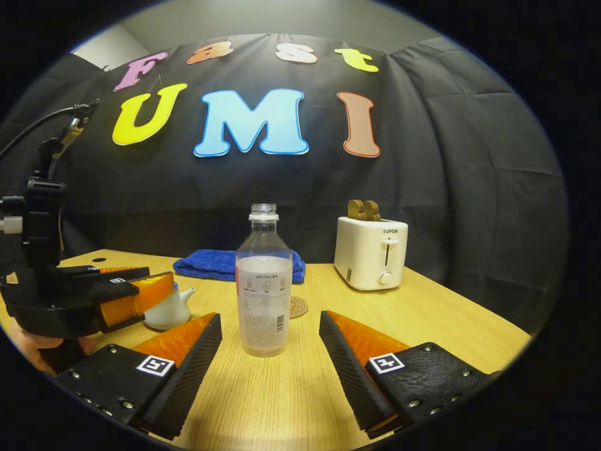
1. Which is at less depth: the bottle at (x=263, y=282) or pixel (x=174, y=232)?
bottle at (x=263, y=282)
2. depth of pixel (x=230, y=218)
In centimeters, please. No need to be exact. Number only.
59
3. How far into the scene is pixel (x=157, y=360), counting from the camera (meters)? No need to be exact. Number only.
0.05
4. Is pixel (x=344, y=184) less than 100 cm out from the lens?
Yes.
